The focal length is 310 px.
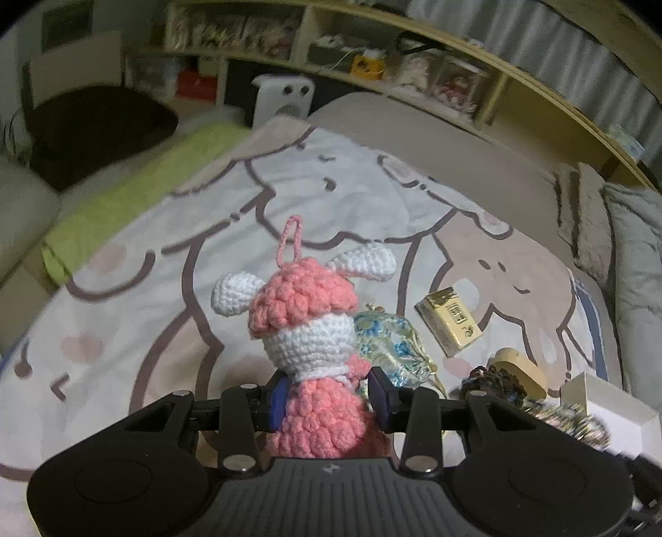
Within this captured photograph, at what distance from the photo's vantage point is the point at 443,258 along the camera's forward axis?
42.1 cm

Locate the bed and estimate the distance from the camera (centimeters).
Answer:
(435,136), 73.7 centimeters

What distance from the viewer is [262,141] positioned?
0.479 meters

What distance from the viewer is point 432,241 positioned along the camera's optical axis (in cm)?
43.8

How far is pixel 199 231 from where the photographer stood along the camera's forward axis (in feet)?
1.064

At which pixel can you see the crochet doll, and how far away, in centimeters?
[308, 331], 12.2 centimeters

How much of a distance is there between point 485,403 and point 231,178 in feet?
1.376

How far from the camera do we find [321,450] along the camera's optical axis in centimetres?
10.4

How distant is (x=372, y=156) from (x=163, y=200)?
1.241ft

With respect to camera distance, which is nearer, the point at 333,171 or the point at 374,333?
the point at 374,333

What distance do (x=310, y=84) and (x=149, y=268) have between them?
0.933m

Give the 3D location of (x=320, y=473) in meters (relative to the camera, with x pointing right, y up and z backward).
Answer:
(-0.002, -0.037, -0.058)

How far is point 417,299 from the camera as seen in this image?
36.3 cm

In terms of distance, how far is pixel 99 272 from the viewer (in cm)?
24.7

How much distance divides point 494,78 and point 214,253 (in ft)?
3.358

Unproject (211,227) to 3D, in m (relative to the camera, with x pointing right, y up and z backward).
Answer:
(-0.139, 0.085, -0.334)

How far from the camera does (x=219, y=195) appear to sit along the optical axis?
369 mm

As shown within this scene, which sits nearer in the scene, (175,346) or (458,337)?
(175,346)

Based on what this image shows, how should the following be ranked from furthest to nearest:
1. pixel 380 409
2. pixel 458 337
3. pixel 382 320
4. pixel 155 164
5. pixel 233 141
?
pixel 233 141, pixel 155 164, pixel 458 337, pixel 382 320, pixel 380 409
